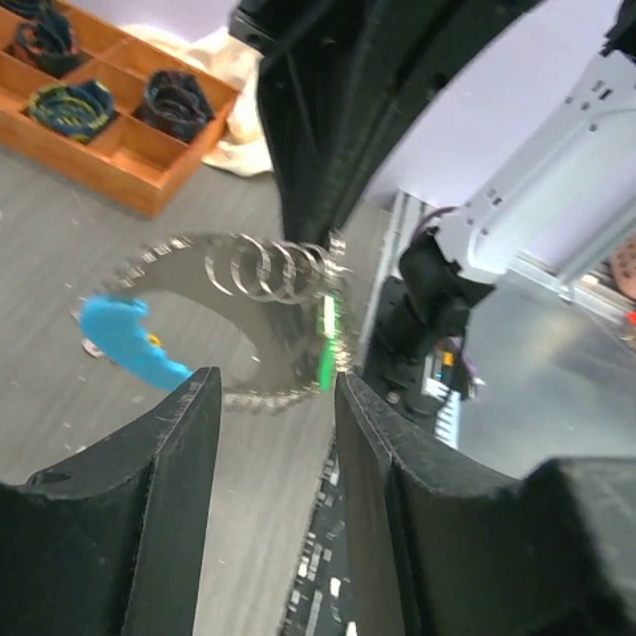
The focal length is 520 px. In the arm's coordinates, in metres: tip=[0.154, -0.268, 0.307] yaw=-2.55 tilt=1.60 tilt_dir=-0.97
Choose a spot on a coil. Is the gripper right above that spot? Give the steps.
Coil: at (270, 271)
Where the gripper would land: (152, 610)
Offset right in the picture ≈ 0.000 m
Offset up in the picture ≈ 0.055 m
Picture right, in the arm's axes = (cos(yaw), sin(yaw)) = (cos(-2.55), sin(-2.55)) = (-0.830, -0.558)
Picture up, in the arm's axes = (-sin(yaw), cos(yaw)) = (0.558, -0.830)
Move = offset right * picture right + offset up * picture up = 0.000 * (-0.830, -0.558) + 0.055 * (0.558, -0.830) = (0.031, -0.046) m
New position = tip + move = (0.154, -0.268) + (0.031, -0.046) = (0.185, -0.314) m
Distance to move = sqrt(0.031^2 + (-0.046)^2) = 0.055 m
Lined up (within 0.02 m)? 0.055 >= 0.02, so no
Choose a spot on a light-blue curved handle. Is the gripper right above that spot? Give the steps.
Light-blue curved handle: at (110, 321)
Where the gripper would land: (152, 610)
Offset right in the picture ≈ -0.055 m
Offset up in the picture ≈ 0.058 m
Picture right, in the arm's axes = (cos(yaw), sin(yaw)) = (cos(-2.55), sin(-2.55)) = (-0.830, -0.558)
Picture up, in the arm's axes = (-sin(yaw), cos(yaw)) = (0.558, -0.830)
Move = offset right * picture right + offset up * picture up = -0.055 * (-0.830, -0.558) + 0.058 * (0.558, -0.830) = (0.078, -0.017) m
New position = tip + move = (0.154, -0.268) + (0.078, -0.017) = (0.232, -0.285) m
Distance to move = sqrt(0.078^2 + (-0.017)^2) = 0.080 m
Lined up (within 0.02 m)? 0.080 >= 0.02, so no
